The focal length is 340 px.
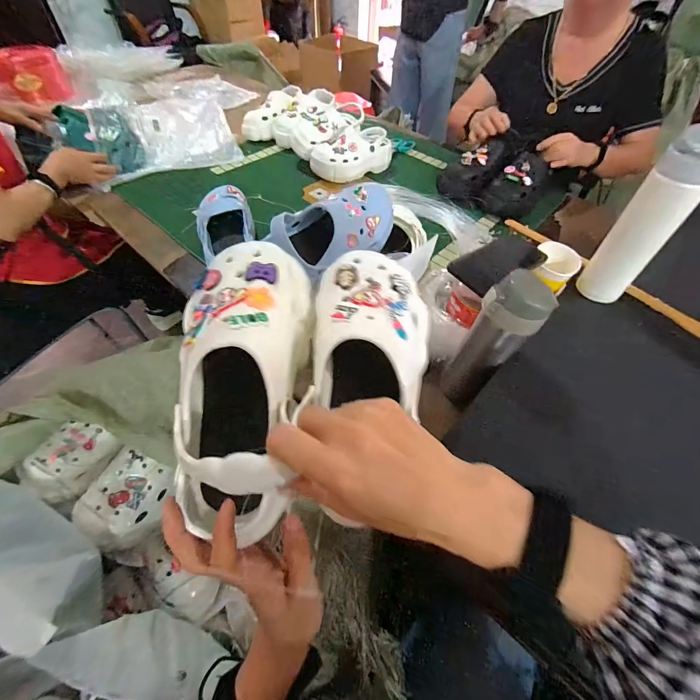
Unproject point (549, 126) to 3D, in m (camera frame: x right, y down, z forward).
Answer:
(0.580, -0.649, 0.972)

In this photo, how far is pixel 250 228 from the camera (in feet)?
2.192

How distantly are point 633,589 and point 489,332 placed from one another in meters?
0.292

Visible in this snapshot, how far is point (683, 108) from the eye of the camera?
1500 millimetres

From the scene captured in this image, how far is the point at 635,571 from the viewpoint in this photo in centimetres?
17.1

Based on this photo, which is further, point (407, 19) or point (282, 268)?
point (407, 19)

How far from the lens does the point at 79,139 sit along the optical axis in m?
0.797

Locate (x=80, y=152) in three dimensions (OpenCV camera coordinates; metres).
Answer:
(-0.629, -0.460, 0.782)

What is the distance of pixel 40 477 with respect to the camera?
474mm

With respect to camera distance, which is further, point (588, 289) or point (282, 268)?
point (588, 289)

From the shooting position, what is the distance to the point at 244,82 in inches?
62.88

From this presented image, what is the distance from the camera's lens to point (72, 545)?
0.460 metres

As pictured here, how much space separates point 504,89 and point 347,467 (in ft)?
4.204

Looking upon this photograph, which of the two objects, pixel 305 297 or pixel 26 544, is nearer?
pixel 305 297

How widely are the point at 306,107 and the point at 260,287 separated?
986 millimetres

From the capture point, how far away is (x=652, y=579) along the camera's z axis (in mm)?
168

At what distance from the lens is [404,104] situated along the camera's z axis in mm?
1799

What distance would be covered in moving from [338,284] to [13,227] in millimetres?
758

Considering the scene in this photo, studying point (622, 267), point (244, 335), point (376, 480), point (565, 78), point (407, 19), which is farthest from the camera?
point (407, 19)

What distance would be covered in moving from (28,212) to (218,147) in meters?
0.496

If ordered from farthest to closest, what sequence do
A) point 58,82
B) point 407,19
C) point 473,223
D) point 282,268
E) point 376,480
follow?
point 407,19 → point 58,82 → point 473,223 → point 282,268 → point 376,480

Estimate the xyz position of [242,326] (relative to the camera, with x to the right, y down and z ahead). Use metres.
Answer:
(-0.082, -0.018, 0.256)

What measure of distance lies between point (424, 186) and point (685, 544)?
110.8 centimetres
